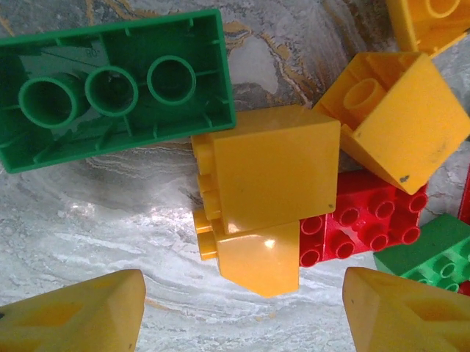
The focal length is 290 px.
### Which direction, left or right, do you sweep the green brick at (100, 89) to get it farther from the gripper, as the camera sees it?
Left.

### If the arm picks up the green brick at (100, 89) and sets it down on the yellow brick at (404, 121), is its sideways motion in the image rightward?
Yes.

